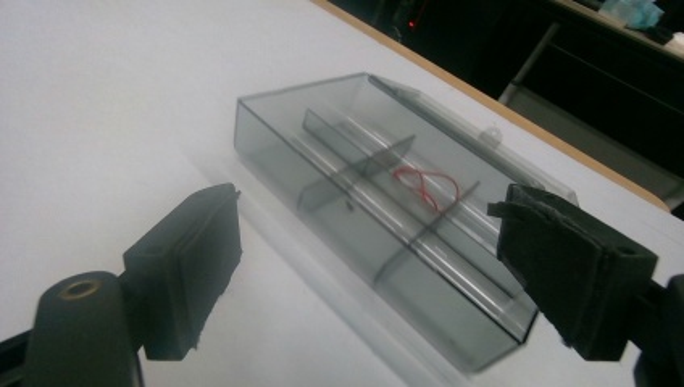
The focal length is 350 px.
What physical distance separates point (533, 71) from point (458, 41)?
34.4cm

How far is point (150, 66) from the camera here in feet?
0.900

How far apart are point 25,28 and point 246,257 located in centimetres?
25.9

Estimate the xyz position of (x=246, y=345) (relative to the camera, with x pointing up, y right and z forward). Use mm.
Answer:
(-65, -41, 149)

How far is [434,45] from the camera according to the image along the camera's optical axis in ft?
5.609

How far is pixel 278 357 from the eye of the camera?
0.490 ft

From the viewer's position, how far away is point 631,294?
66mm

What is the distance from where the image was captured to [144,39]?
302 millimetres

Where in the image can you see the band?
(423, 184)

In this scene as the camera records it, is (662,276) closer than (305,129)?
No

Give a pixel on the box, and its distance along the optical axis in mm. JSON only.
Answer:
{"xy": [323, 141], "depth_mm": 251}

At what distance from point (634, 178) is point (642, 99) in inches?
12.94

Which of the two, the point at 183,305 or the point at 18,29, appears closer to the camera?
the point at 183,305

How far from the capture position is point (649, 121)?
1.339 metres

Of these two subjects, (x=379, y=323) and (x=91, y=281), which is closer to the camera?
(x=91, y=281)

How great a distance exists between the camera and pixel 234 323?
15.4 centimetres

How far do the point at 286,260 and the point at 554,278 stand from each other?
13.3cm

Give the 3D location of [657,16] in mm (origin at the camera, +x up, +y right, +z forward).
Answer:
(518, 929, 1028)

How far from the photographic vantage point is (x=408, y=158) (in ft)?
0.906
